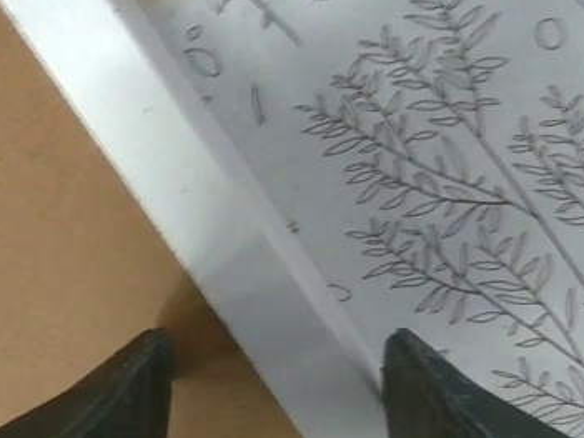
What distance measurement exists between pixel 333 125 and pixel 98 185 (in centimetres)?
5.2

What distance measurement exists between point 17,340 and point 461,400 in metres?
0.10

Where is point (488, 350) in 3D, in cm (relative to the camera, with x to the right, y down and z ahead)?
(4.6, 3.1, 16.7)

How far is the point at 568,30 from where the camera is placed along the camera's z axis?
0.507ft

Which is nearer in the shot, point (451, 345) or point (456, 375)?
point (456, 375)

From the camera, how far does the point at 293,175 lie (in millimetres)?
163

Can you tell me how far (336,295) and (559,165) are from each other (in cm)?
5.7

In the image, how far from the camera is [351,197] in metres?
0.16

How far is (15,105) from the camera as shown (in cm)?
14.2

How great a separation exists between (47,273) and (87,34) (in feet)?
0.16

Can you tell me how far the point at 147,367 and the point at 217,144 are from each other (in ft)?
0.16

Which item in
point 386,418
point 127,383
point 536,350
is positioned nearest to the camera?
point 127,383

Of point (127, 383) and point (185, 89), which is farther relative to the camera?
point (185, 89)

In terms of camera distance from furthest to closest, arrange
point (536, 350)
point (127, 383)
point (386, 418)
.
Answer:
point (536, 350)
point (386, 418)
point (127, 383)

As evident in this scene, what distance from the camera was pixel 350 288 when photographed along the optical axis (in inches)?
6.55

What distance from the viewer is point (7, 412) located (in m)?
0.15

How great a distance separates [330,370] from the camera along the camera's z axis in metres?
0.15

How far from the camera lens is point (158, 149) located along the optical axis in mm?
140

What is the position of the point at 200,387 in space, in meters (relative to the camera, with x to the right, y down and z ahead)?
(-0.020, 0.036, 0.152)

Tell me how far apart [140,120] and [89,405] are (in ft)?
0.20

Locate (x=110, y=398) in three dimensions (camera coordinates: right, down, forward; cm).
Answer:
(-2.6, 2.6, 10.1)

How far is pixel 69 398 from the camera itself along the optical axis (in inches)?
4.04

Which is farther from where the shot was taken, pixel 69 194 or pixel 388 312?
pixel 388 312
